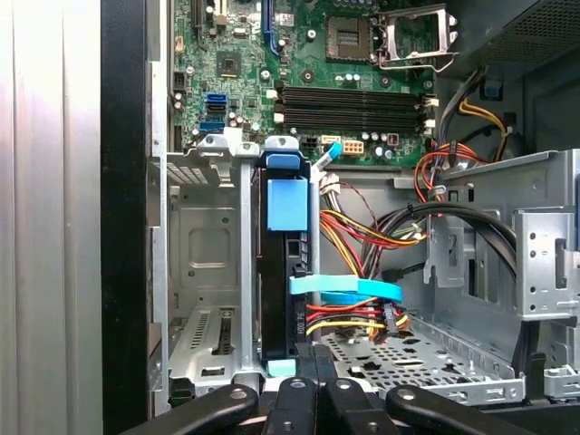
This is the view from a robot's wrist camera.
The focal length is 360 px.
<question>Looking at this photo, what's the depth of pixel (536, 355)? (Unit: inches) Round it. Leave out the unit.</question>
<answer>8</answer>
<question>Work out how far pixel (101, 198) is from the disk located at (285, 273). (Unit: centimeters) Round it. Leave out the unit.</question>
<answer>9</answer>
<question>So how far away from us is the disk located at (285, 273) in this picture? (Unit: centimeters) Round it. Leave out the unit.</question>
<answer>19</answer>
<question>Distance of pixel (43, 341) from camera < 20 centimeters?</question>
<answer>no</answer>
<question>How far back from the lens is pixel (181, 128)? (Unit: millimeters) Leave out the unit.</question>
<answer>309</answer>
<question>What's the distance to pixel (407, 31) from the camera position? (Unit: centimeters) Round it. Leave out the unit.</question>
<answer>34</answer>
